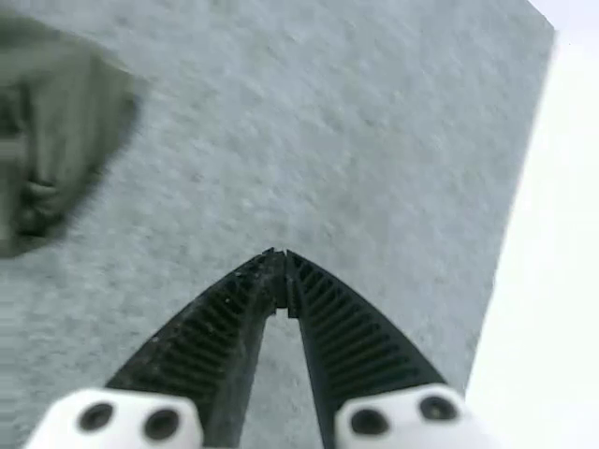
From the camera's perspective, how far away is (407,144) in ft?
1.202

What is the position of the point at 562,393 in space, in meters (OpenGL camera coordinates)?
(0.251, -0.164, -0.397)

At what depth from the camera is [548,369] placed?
1.345 ft

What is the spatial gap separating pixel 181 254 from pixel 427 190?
0.746ft

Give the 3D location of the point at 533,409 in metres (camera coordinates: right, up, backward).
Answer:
(0.231, -0.185, -0.412)

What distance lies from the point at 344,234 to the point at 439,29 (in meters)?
0.203

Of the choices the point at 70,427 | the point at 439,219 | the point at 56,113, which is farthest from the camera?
the point at 439,219

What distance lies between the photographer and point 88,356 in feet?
0.812

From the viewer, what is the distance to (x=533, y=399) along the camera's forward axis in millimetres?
413

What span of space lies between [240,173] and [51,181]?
11.0 centimetres

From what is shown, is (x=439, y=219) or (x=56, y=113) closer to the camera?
(x=56, y=113)

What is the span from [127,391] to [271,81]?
25.1cm

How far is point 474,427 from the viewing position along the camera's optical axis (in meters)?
0.071

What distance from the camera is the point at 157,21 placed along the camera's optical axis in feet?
0.833

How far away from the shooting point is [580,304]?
0.404 metres

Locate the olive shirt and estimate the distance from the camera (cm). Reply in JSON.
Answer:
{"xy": [47, 140], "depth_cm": 22.8}

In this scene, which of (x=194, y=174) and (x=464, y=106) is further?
(x=464, y=106)

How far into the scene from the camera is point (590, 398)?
1.247ft
